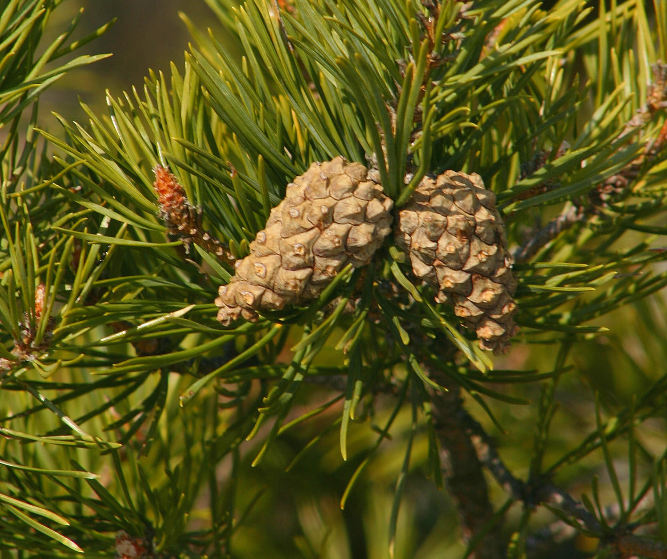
Estimate the distance between the camera and the pine cone seen at [463, 253]. I need it in inches. 8.3
Guess how far the reddish new growth seen at [184, 215] is from the lens. I need it in inches. 8.8
Kindly provide the distance between the pine cone seen at [463, 253] and pixel [235, 301]. I need it in inches. 2.2
Find the distance between pixel [235, 301] and the camera. I need it in inches. 8.5
